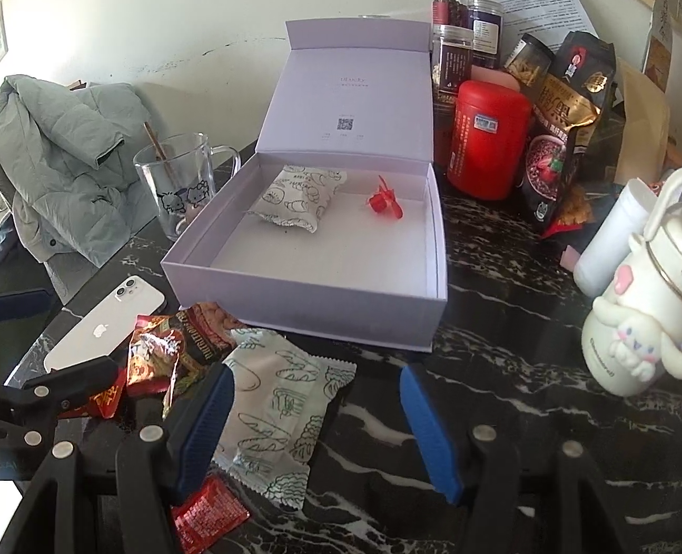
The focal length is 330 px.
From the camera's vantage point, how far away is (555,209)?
1.082 feet

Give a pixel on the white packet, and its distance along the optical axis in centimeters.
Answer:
(283, 404), 17.2 centimeters

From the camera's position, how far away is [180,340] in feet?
0.60

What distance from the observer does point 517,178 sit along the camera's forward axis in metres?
0.39

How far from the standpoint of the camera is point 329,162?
1.249ft

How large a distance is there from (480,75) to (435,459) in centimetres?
48.8

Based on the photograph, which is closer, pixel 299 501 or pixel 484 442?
pixel 484 442

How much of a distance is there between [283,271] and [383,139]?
20.5 centimetres

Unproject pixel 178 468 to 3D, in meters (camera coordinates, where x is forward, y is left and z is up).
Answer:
(0.061, 0.039, -0.047)

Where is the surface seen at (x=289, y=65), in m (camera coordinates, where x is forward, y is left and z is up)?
(0.422, 0.073, 0.331)

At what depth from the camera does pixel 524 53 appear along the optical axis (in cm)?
34.3

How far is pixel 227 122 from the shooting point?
2.361 feet

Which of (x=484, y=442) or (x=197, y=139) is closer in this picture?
(x=484, y=442)

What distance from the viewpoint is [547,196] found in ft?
1.10

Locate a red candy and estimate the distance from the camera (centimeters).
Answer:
[383, 203], 36.5 centimeters

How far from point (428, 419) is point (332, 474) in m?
0.13

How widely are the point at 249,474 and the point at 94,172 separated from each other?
839 mm

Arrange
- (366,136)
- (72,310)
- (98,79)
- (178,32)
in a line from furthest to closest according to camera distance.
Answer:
1. (98,79)
2. (178,32)
3. (366,136)
4. (72,310)

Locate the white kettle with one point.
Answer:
[652,298]

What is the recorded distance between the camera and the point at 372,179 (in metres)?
0.39
